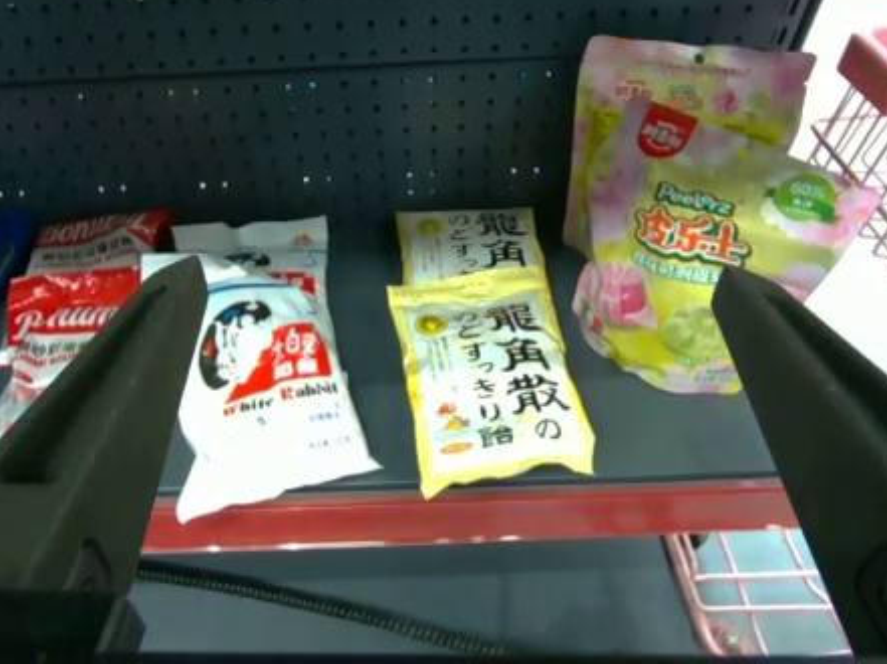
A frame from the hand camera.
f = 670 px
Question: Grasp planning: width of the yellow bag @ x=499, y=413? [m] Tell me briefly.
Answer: Width-wise, the yellow bag @ x=499, y=413 comes in at 0.104 meters.

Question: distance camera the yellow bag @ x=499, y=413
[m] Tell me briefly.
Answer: The yellow bag @ x=499, y=413 is at a depth of 0.417 meters.

